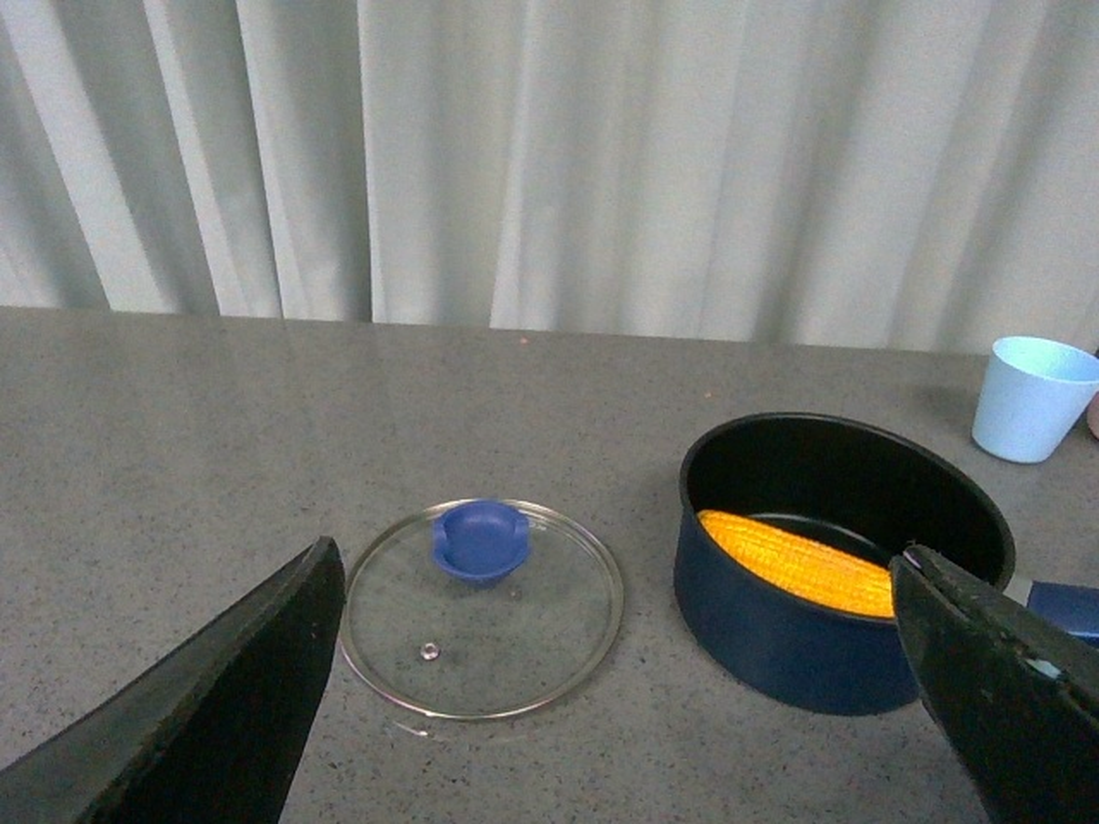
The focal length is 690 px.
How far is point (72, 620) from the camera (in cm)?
39.2
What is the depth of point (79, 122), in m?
0.643
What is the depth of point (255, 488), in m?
0.500
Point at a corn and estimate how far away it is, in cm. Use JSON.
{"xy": [799, 565], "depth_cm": 37.2}
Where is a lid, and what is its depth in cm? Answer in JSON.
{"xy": [455, 648], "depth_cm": 37.9}
